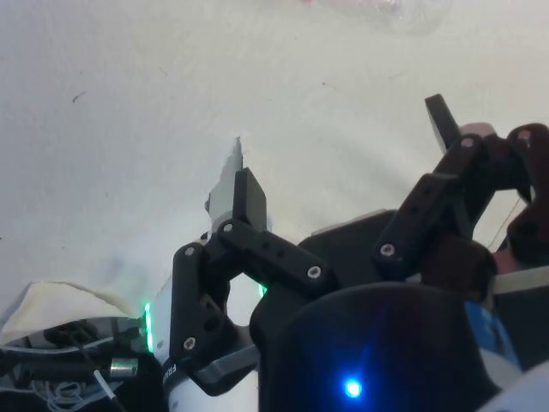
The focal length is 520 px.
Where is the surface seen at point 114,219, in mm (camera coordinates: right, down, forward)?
(-184, 5, 596)

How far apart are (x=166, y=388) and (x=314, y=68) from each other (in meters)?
0.39

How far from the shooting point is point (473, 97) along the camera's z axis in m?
0.57

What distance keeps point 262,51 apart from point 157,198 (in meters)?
0.21

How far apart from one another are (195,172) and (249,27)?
17.5 cm

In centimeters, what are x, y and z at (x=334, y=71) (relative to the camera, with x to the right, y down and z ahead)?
(5.6, -13.8, 50.4)

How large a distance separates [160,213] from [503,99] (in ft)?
1.32

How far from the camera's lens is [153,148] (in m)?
0.53

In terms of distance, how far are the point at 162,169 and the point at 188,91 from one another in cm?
10.2

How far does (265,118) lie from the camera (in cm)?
53.0

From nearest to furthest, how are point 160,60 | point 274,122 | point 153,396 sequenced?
point 160,60 → point 274,122 → point 153,396

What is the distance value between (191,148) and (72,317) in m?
0.32

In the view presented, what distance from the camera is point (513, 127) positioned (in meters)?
0.61

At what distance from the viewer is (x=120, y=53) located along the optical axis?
0.45m

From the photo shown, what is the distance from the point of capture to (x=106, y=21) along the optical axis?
422mm

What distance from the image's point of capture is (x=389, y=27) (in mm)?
480

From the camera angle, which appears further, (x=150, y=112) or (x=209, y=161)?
(x=209, y=161)

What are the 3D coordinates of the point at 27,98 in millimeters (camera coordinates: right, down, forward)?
(-217, -102, 460)

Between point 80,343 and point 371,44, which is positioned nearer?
point 371,44

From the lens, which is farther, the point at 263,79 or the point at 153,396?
the point at 153,396

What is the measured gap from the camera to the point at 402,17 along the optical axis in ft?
1.56

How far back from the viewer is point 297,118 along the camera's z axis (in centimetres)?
53.8

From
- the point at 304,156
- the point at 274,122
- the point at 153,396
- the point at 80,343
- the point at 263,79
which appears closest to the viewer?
the point at 263,79
